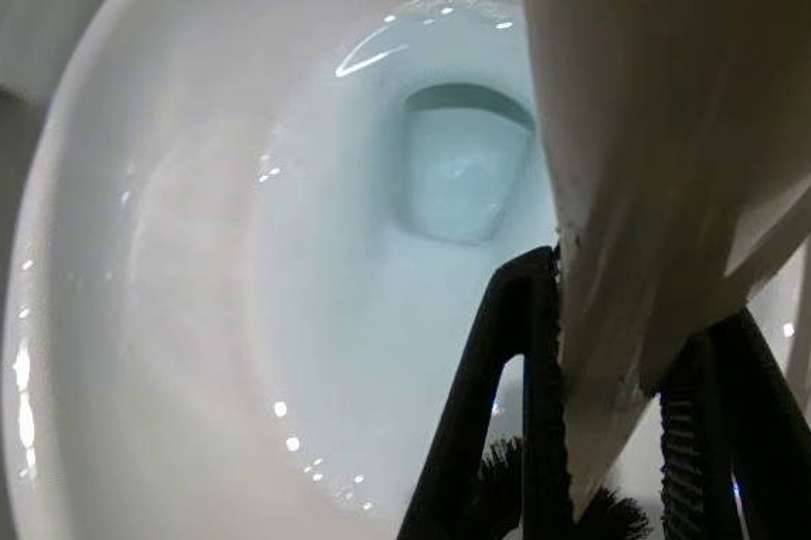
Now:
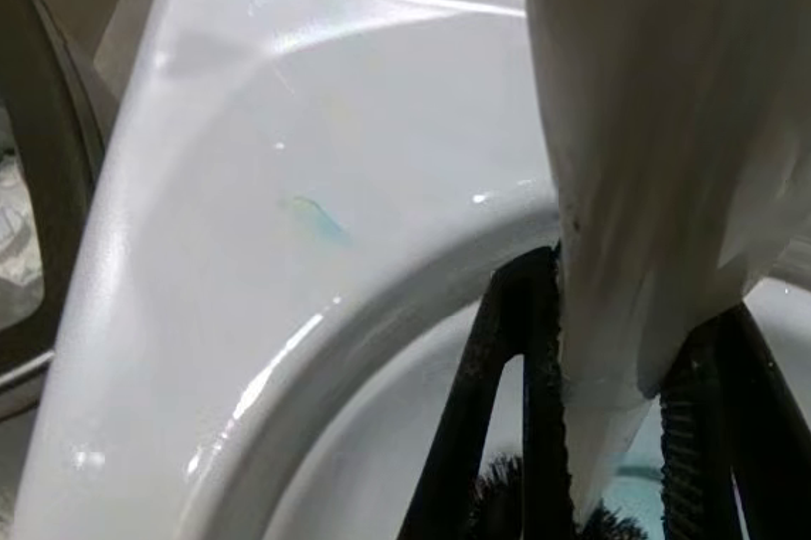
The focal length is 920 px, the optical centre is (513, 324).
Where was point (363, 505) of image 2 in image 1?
[169, 76]
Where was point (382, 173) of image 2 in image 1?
out of view
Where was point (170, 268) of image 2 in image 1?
out of view
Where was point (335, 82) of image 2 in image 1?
out of view
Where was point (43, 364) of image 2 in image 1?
out of view
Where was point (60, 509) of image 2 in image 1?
out of view
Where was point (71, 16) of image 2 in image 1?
out of view
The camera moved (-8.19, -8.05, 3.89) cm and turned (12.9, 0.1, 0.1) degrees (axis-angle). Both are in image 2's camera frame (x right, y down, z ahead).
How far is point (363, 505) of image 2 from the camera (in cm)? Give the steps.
Match in image 1: (169, 76)
Lens distortion: small
Corrected for the turn = (169, 76) rotated by (-12.9, -0.1, -0.1) degrees = (179, 289)
Parallax in y = 289 − 505 = -216 px
Pixels from centre = 289 − 324 = -35 px
Depth = (focal length × move down − pixels from centre × move ahead) / parallax = (920 × (-8.05) − (-35) × 3.89) / (-216) = (-7406 − (-136.15)) / (-216) = -7269.85 / (-216) = 33.7 cm
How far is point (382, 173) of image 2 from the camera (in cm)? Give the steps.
Match in image 1: out of view, so can't triangulate
Estimated depth ≈ 26.4 cm
